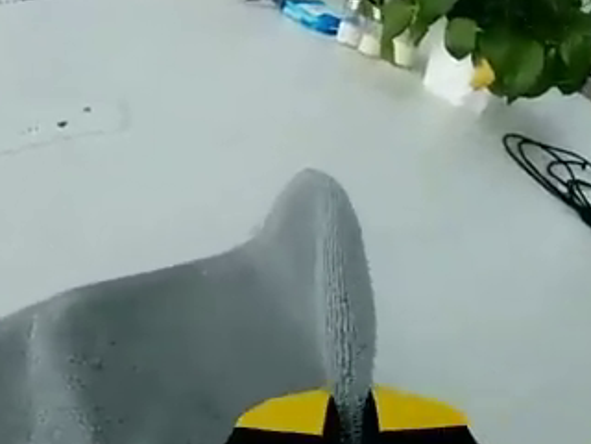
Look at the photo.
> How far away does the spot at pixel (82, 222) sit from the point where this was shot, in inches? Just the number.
9.0
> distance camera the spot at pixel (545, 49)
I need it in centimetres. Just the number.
38.7
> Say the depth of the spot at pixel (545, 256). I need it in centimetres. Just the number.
30.9
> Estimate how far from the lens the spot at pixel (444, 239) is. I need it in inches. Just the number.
11.6
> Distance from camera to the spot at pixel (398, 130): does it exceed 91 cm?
Nope.
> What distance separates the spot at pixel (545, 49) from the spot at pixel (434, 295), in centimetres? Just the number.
37.5
